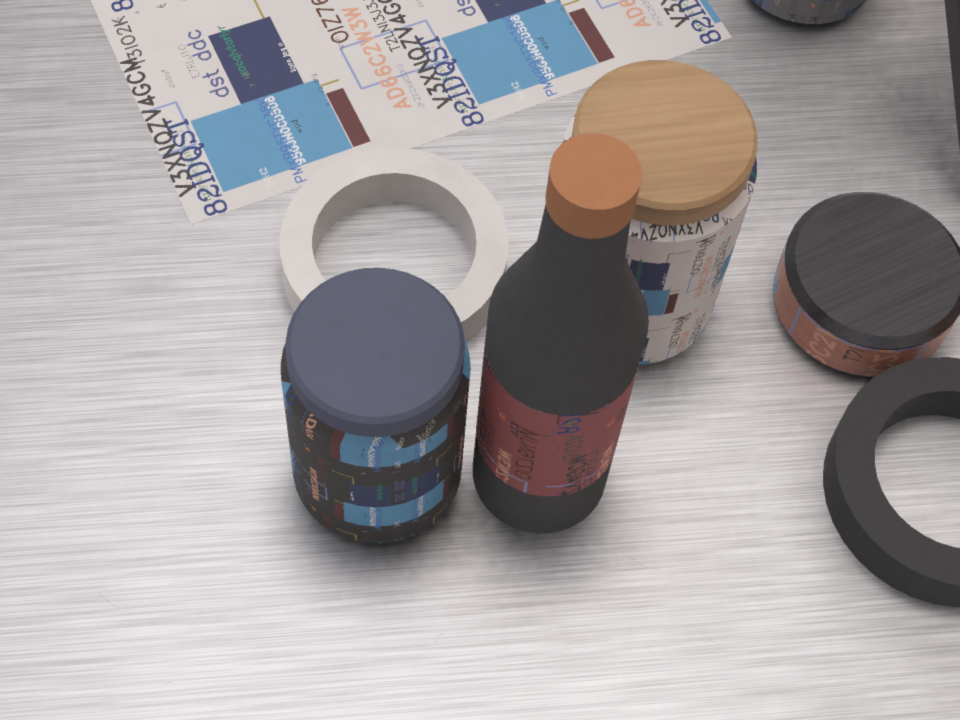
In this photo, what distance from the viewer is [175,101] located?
0.822 metres

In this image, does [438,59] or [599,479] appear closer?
[599,479]

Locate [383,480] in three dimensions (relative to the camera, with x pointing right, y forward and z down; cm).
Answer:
(-3.8, 65.1, 4.8)

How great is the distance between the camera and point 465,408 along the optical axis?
656 millimetres

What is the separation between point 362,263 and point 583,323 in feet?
0.739

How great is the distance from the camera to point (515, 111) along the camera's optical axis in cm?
82.9

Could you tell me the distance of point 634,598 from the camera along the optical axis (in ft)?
2.323

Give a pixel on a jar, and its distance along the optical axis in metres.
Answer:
(376, 403), 0.615 metres

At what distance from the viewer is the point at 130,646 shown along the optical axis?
687mm

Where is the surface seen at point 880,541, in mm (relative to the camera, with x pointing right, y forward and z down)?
(170, 700, 77)

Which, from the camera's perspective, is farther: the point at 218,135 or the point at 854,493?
the point at 218,135

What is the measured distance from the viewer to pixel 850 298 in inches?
29.31

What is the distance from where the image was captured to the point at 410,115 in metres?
0.825

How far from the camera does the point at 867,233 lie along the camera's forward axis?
76.2 cm

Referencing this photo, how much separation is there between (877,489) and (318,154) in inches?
12.30

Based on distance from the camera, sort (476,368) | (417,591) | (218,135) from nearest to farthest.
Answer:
(417,591) < (476,368) < (218,135)

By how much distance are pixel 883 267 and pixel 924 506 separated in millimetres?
110

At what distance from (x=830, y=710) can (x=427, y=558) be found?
0.181 metres
